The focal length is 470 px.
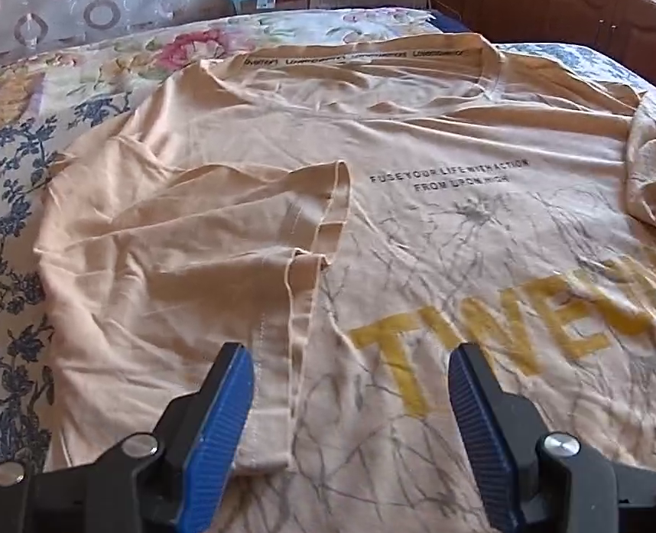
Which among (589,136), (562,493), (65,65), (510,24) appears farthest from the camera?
(510,24)

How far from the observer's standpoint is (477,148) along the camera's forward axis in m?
0.287

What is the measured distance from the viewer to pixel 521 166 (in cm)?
27.8

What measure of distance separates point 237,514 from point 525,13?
6.382ft

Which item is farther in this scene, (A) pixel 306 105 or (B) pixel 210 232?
(A) pixel 306 105

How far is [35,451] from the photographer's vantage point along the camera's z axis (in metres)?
0.150

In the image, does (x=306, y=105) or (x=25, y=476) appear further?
(x=306, y=105)

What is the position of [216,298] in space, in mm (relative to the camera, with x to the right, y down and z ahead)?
(-48, 14, 198)

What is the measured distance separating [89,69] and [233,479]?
3.915ft

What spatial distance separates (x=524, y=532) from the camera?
0.063 metres

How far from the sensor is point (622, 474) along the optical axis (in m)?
0.068

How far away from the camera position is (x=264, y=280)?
19.8 cm

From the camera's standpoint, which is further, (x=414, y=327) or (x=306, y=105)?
(x=306, y=105)

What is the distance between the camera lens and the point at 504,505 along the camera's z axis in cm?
7.0

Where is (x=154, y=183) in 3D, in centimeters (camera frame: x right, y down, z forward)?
(-9.9, -4.6, 25.2)

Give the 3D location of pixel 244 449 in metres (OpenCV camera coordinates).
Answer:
(-0.029, 0.062, 0.151)

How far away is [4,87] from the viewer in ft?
2.954

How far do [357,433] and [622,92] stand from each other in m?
0.390

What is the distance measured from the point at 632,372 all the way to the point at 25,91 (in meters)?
1.201

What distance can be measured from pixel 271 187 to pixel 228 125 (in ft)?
0.276

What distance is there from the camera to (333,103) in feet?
1.056

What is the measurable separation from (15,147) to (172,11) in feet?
5.903

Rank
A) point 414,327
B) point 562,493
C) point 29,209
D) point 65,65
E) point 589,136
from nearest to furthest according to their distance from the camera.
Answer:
point 562,493 < point 414,327 < point 29,209 < point 589,136 < point 65,65
